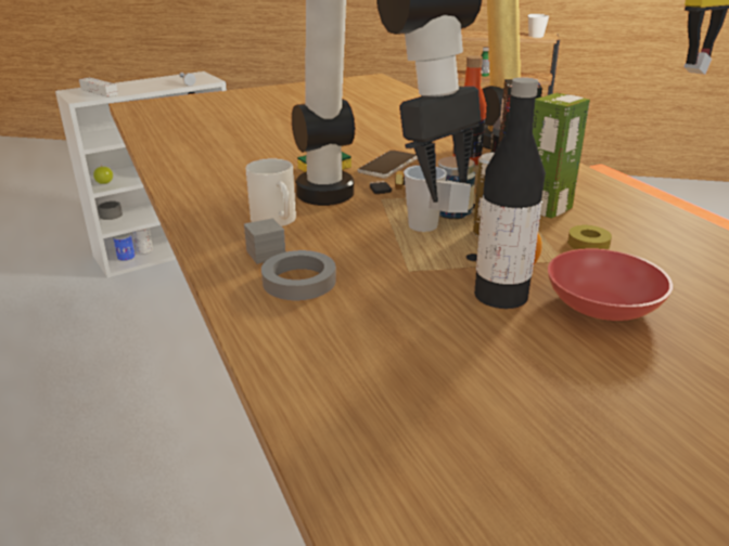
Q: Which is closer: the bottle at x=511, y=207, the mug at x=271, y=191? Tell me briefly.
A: The bottle is the nearer one.
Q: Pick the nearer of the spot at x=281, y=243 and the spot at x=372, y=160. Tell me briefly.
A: The spot at x=281, y=243 is closest.
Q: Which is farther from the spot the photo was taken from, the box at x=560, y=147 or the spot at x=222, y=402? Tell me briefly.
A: The spot at x=222, y=402 sits farther back.
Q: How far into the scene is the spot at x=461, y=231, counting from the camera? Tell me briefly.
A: 44.3 inches from the camera.
